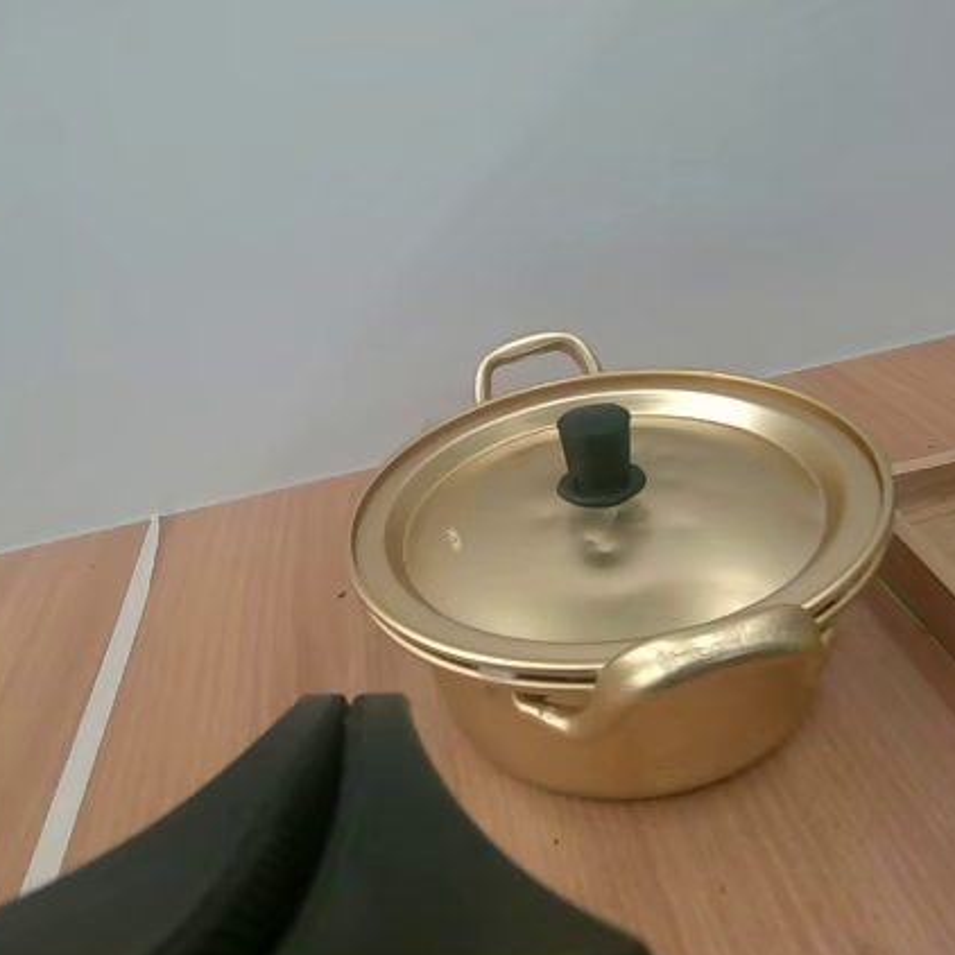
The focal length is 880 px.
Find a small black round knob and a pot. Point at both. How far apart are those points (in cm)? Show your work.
Small black round knob: pixel (603, 476), depth ≈ 27.6 cm
Pot: pixel (623, 560), depth ≈ 25.6 cm
Gap across the image ≈ 2.6 cm
Depth gap = 27.6 - 25.6 = 2.0 cm
Straight-line distance = √(gap across the image² + depth gap²) = √(2.6² + 2.0²) = 3.3 cm
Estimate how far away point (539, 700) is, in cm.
23.6
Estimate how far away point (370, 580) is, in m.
0.272
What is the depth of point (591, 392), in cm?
34.8
